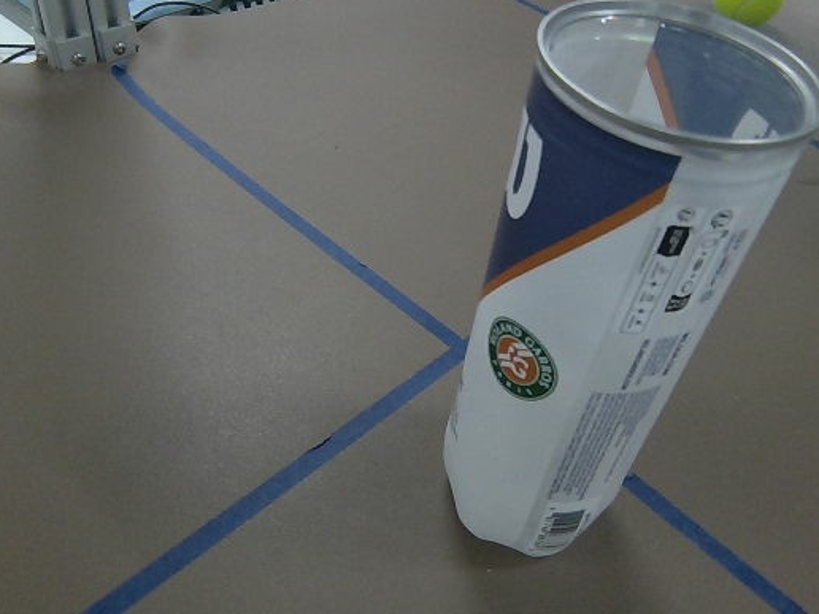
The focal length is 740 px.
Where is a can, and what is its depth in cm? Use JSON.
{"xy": [613, 300], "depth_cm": 20.0}
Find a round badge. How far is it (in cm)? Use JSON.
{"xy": [522, 360], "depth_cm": 23.1}
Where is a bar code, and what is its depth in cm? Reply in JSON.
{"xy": [553, 529], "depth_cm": 28.8}
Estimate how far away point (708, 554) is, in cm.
32.5
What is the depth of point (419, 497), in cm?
32.8
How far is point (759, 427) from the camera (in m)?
0.380
